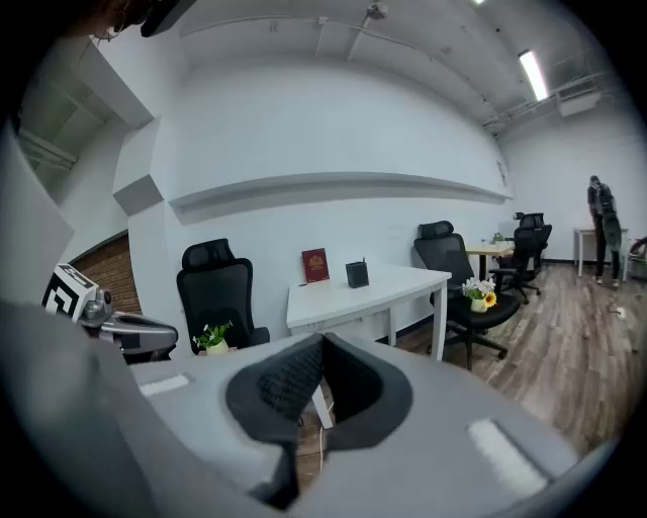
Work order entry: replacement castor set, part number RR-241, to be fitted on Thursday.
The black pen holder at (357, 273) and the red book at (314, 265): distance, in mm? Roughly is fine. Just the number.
381
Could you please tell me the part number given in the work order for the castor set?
The part number given is RR-241.
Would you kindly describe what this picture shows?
A wide-angle view of an office-like room with a wooden floor, desks, black chairs, potted flowers and a person standing in the background, with grey gripper parts in the foreground.
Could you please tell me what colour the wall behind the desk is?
The wall behind the desk is white.
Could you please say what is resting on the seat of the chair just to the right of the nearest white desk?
A pot of flowers
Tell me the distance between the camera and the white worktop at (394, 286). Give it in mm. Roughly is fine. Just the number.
653
